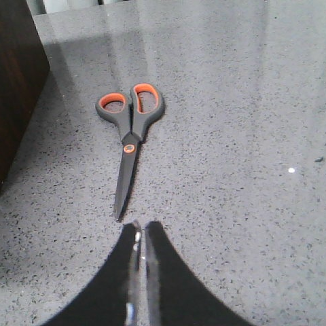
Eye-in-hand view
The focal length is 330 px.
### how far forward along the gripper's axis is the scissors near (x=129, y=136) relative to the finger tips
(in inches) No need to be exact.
9 inches.

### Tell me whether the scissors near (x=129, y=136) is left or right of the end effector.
Left.

